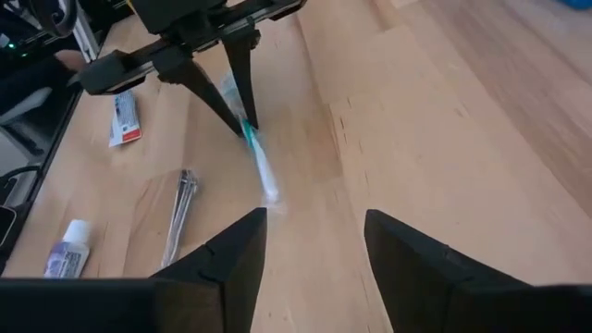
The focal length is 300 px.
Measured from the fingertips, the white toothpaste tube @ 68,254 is two hundred thirty-five millimetres away.
